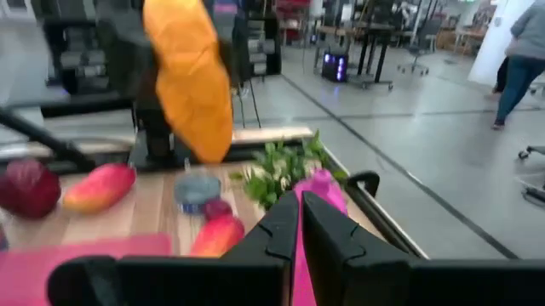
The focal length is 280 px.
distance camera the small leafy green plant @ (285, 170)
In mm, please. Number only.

380

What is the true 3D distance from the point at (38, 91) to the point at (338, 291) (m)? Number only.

1.014

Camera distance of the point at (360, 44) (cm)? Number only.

510.1

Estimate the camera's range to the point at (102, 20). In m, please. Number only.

0.193

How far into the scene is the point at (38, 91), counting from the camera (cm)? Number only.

78.2

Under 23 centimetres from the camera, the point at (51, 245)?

no

